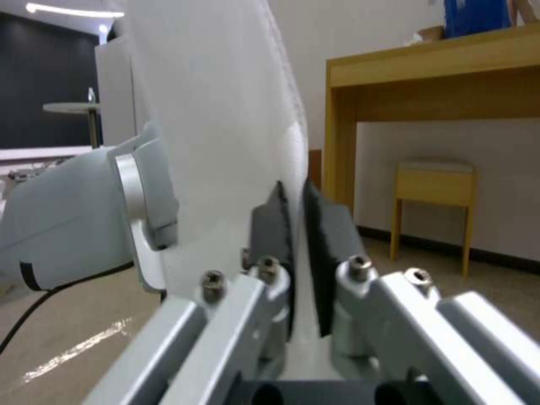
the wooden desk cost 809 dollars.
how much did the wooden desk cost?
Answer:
the wooden desk cost 809 dollars.
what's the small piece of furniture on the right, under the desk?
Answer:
a wooden stool
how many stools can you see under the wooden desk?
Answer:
just one
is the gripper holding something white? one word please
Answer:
yes
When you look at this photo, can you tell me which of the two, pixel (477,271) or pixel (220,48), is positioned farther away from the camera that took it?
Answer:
The more distant is pixel (477,271).
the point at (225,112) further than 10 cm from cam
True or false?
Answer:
True.
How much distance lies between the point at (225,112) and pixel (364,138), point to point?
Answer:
Close to 174.3 cm.
